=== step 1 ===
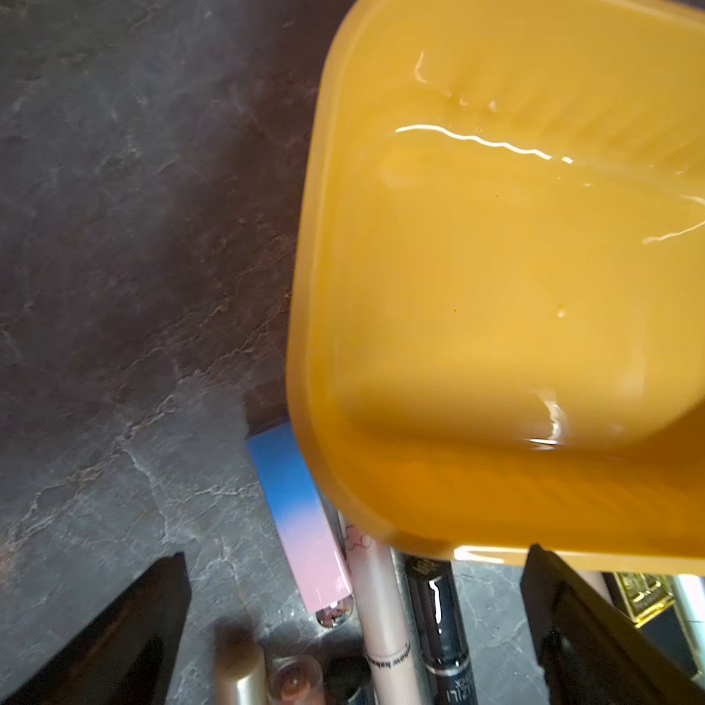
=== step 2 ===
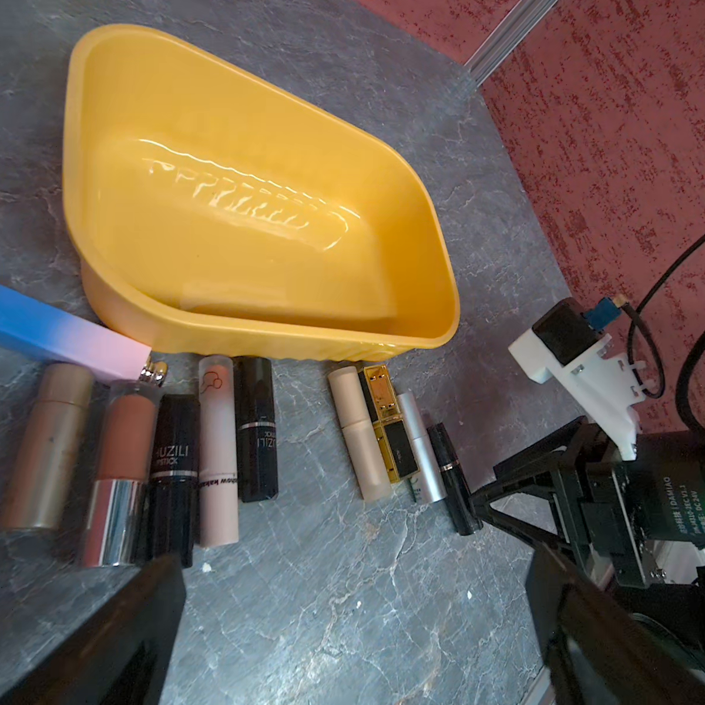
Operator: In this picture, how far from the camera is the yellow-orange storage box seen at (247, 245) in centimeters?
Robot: 27.9 centimetres.
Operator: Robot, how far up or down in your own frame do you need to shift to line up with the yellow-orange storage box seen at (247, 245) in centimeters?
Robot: Up 2.4 centimetres.
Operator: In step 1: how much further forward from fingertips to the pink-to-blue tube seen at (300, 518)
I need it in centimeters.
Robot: 4.7 centimetres.
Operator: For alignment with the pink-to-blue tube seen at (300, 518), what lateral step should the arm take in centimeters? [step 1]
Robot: Left 2.2 centimetres.
